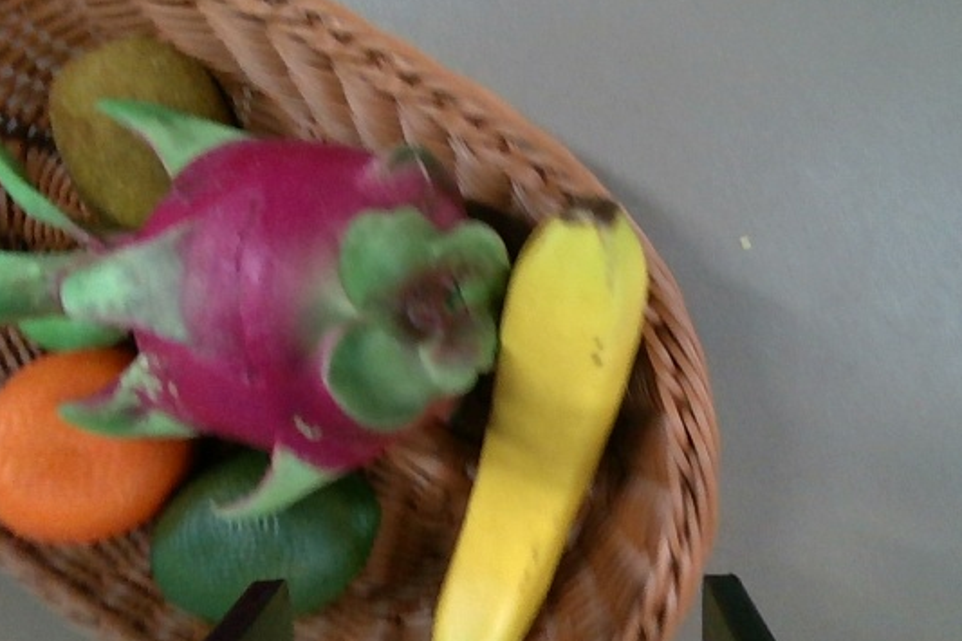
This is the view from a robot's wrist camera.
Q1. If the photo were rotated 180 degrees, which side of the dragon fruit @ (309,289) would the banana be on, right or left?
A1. left

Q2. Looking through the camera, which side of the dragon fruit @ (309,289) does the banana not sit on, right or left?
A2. left

